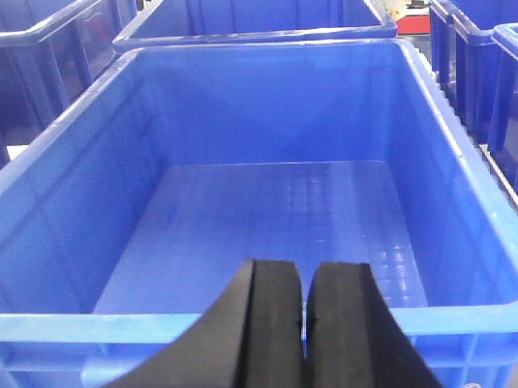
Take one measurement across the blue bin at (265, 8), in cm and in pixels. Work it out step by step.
Physical size ≈ 33.5 cm
Edges: (139, 16), (371, 2)
Apparent size = √((371 - 139)² + (16 - 2)²) = 232 px
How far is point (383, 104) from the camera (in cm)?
57.5
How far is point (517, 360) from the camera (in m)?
0.222
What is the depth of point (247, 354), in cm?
8.5
